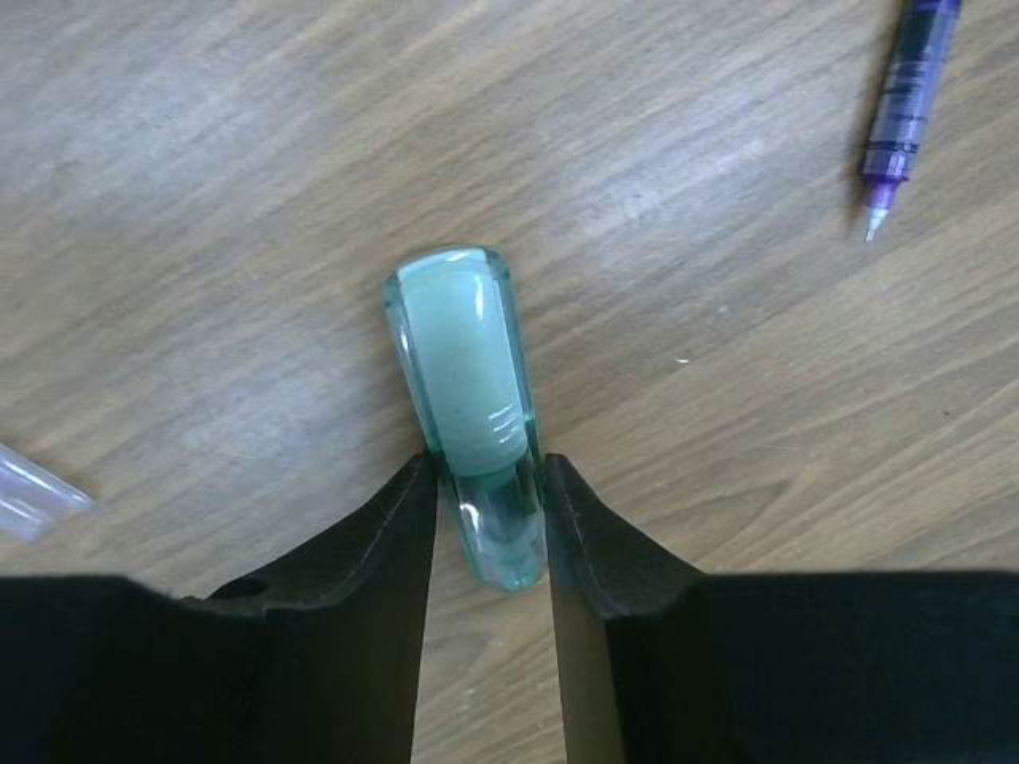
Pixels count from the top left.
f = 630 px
Calculate the distance from the pale green marker seen at (462, 374) to the purple pen seen at (911, 96). I need it in inches. Return JSON.
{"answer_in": 4.3}

How wide is the pale green marker where the fingers would close on it, in inches? Return JSON.
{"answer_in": 1.0}

What's the depth of the purple pen in this frame, in inches? Return JSON.
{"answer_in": 5.0}

